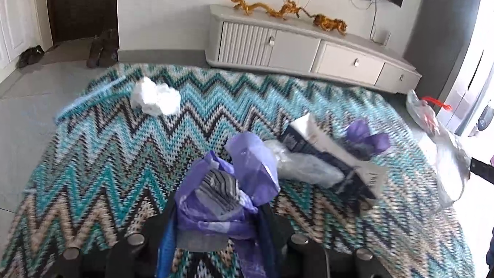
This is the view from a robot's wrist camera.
In standard image coordinates, is the x value of the zigzag cloth near column 95, row 167 less than half the image width?
a) yes
b) no
Answer: a)
For someone behind the camera facing the same way, is the white paper wad on their right-hand side?
a) yes
b) no
Answer: b)
